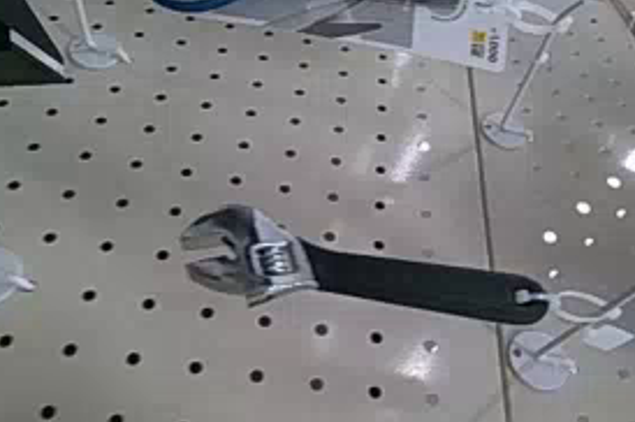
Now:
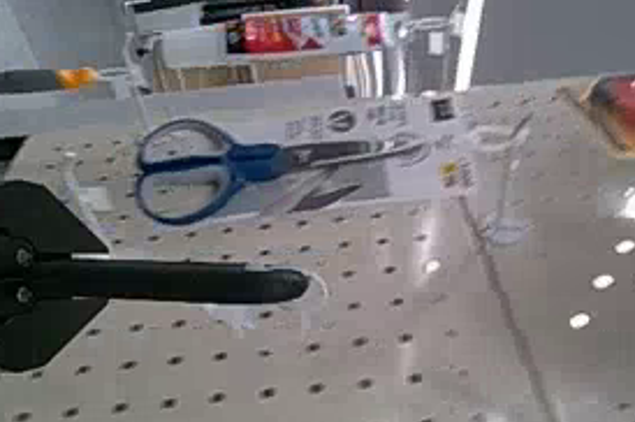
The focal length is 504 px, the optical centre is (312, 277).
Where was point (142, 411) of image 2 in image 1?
[92, 204]
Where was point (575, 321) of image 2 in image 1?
[547, 236]
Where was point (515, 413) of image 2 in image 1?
hidden
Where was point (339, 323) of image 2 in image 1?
[318, 173]
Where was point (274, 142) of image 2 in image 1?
out of view
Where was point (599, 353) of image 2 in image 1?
[558, 269]
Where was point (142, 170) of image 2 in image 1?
out of view
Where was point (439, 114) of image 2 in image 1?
out of view
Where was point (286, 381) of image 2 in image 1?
hidden
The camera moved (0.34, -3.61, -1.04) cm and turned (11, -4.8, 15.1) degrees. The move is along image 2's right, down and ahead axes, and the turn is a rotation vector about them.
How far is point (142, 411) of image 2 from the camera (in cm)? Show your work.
In image 1: (92, 204)
Lens distortion: small
Corrected for the turn = (92, 204) rotated by (-11, 4.8, -15.1) degrees = (142, 353)
Parallax in y = 353 − 411 = -58 px
Pixels from centre = 353 − 277 = 76 px
Depth = (focal length × move down − pixels from centre × move ahead) ÷ parallax = (504 × (-3.61) − 76 × (-1.04)) ÷ (-58) = (-1819.44 − (-79.04)) ÷ (-58) = -1740.4 ÷ (-58) = 30.0 cm
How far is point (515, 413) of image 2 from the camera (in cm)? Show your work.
In image 1: hidden, so can't triangulate
Estimated depth ≈ 27.6 cm
